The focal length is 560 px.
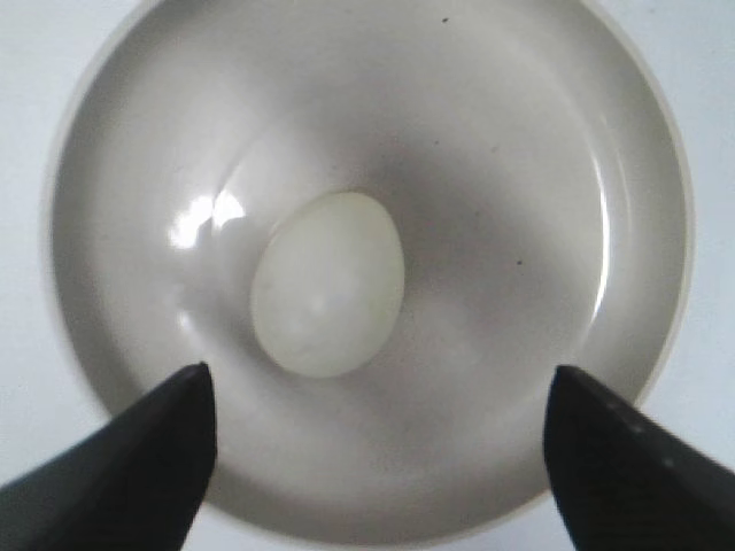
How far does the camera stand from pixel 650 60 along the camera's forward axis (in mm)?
210

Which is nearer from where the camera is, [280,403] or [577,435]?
[577,435]

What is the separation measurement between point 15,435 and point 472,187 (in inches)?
7.50

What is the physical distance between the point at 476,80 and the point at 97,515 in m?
0.177

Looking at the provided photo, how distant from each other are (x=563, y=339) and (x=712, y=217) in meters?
0.077

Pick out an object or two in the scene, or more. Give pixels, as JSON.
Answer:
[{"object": "egg", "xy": [330, 286]}]

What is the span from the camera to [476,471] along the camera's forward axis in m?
0.220

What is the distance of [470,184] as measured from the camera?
20.9 centimetres

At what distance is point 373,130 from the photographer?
0.659 ft

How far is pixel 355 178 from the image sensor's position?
0.667 feet

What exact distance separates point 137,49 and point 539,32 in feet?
0.440

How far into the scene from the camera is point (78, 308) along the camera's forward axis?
0.600 ft

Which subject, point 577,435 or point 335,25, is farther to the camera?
point 335,25

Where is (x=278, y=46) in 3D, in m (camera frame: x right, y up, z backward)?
(-0.031, 0.072, -0.190)

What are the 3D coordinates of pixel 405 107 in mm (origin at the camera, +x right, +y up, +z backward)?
(12, 54, -201)

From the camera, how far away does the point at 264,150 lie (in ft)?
0.649

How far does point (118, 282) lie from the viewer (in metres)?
0.190
